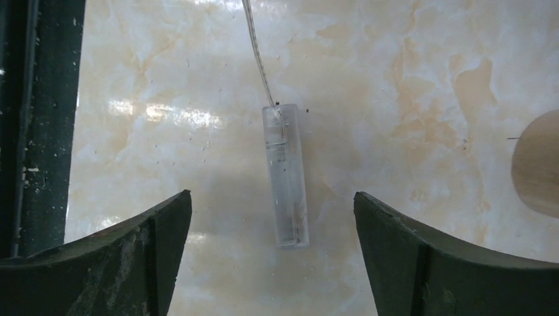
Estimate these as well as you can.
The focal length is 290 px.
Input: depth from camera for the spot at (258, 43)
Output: Depth: 17.0 cm.
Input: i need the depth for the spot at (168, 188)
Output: 17.5 cm, roughly.
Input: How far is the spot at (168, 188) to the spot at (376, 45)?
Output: Estimated: 15.6 cm.
